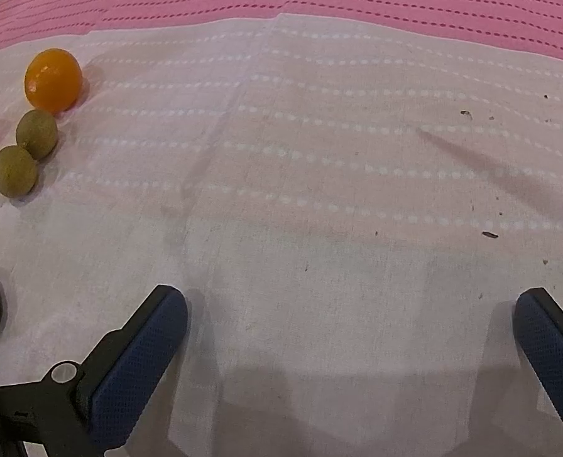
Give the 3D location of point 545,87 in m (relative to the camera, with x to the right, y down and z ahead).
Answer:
(0.128, -0.067, 0.148)

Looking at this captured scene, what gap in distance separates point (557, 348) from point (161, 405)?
11.1 cm

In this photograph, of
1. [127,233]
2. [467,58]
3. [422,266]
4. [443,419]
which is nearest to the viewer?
[443,419]

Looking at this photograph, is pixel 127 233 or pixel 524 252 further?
pixel 127 233

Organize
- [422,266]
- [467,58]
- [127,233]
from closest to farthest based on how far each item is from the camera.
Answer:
1. [422,266]
2. [127,233]
3. [467,58]

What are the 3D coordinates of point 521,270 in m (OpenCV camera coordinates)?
(0.078, 0.016, 0.110)

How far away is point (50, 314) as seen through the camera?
0.417 feet

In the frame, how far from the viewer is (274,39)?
0.18 m

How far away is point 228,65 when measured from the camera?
180 mm

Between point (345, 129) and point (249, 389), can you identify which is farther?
point (345, 129)

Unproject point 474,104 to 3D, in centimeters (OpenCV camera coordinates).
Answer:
(8.3, -5.3, 14.7)

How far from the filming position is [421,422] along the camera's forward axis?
3.74 inches

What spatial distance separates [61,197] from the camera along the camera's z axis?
0.504 feet

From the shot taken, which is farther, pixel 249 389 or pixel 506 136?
pixel 506 136

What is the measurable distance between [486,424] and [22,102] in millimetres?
283

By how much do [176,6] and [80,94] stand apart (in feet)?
0.30

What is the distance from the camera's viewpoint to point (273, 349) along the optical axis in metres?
0.11

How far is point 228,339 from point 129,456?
0.173ft

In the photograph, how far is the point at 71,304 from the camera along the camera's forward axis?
0.13 m

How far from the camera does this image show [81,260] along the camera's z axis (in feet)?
0.45

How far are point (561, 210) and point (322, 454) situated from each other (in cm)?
11.9

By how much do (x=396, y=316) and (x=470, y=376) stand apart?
0.098 feet

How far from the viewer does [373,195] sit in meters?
0.13
